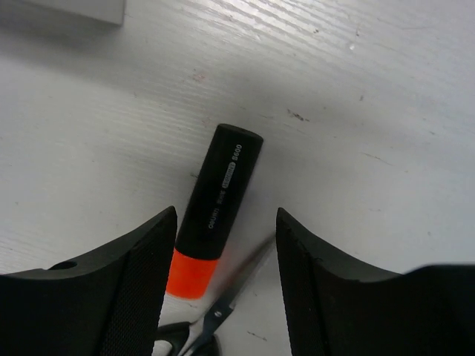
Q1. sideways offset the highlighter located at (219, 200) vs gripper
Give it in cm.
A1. left by 0.3cm

